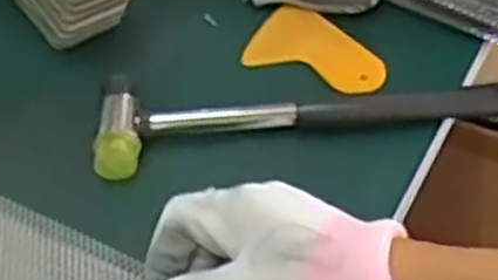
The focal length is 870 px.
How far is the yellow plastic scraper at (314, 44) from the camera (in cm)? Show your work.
Endpoints: (251, 36), (387, 73)
Real size ~ 9.2 cm
Size in pixels = sqrt((387 - 251)**2 + (73 - 36)**2) = 141 px
Distance = focal length * real size / size in pixels = 870 * 9.2 / 141 = 56.8 cm
